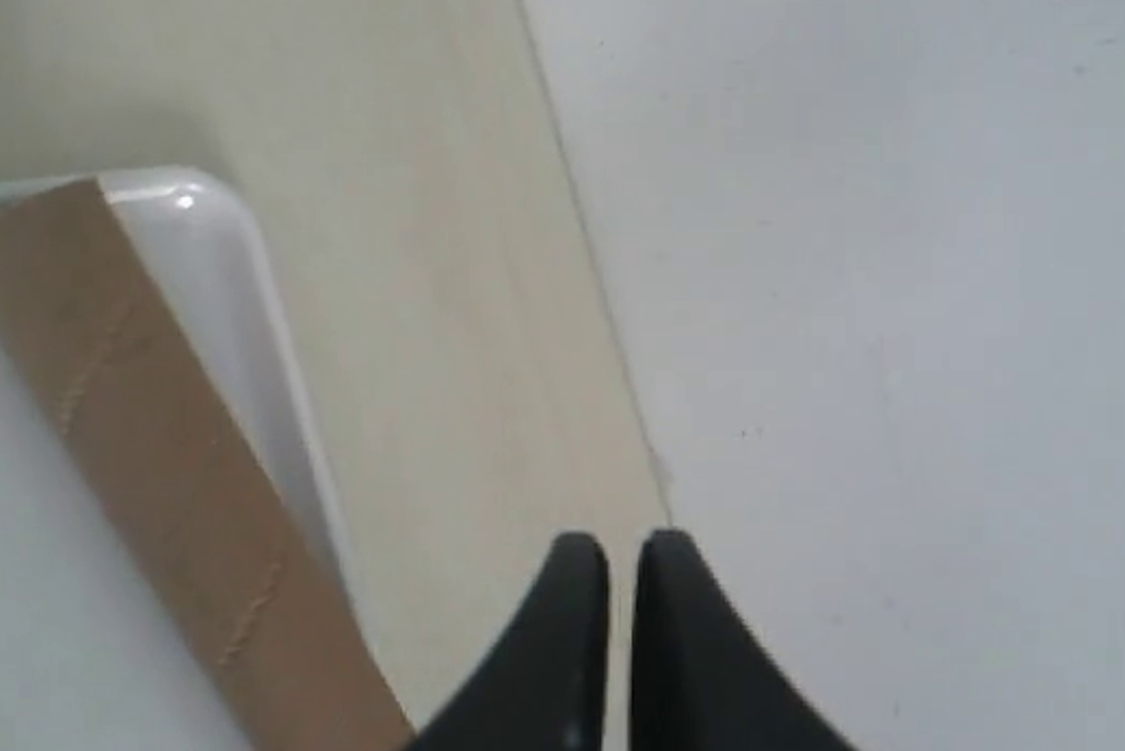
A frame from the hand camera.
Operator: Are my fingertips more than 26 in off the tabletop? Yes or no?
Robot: No.
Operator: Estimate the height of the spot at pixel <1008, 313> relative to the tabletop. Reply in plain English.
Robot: Relative to the tabletop, the height of the spot at pixel <1008, 313> is 8.6 in.
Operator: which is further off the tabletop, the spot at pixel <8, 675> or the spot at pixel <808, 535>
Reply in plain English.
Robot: The one that's higher is the spot at pixel <808, 535>.
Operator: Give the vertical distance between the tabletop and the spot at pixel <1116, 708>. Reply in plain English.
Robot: Relative to the tabletop, the height of the spot at pixel <1116, 708> is 8.5 in.
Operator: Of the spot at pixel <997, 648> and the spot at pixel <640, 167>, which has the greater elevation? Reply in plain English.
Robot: The one that's higher is the spot at pixel <997, 648>.
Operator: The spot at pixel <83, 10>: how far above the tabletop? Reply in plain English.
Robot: Measured up from the tabletop, the spot at pixel <83, 10> is at 0.0 in.
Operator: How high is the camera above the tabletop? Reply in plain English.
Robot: The lens's height over the tabletop is 15.9 in.
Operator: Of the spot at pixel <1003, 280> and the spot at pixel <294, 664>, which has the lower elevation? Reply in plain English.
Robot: Of the spot at pixel <1003, 280> and the spot at pixel <294, 664>, the spot at pixel <294, 664> is lower.
